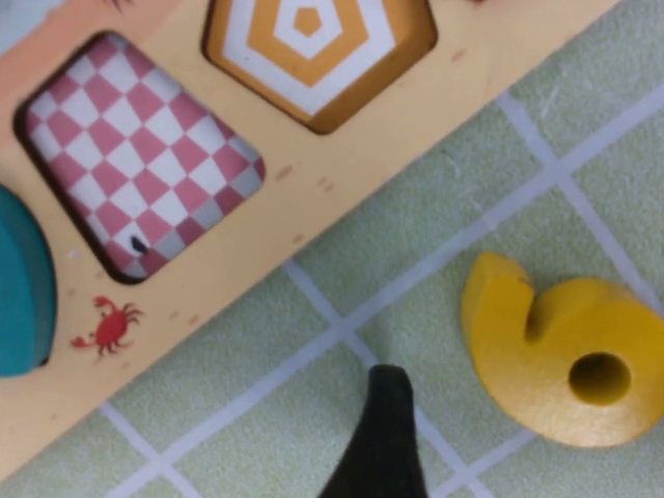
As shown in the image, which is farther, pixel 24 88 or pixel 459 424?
pixel 459 424

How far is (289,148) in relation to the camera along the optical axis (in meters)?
0.104

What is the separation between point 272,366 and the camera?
0.403 ft

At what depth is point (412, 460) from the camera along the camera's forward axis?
0.263ft

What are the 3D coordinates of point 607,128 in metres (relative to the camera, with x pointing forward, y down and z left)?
(0.108, -0.022, -0.046)

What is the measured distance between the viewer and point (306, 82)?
0.339ft

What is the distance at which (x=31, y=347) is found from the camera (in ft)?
0.358

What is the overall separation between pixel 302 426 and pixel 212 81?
0.223 feet

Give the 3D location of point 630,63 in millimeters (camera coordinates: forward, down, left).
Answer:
(105, -32, -49)

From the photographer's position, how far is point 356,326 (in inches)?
4.71

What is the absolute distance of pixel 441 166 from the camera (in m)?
0.111

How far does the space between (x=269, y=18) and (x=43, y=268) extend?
0.056m

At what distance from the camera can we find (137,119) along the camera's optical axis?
4.22 inches

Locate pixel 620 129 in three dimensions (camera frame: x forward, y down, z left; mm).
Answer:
(108, -21, -48)

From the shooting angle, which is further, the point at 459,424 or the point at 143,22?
the point at 459,424

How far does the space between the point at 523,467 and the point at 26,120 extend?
0.112m

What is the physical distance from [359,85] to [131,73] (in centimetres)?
3.8

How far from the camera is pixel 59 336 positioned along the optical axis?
11.6 cm

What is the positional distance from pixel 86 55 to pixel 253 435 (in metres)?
0.076

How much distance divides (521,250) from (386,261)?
2.4cm
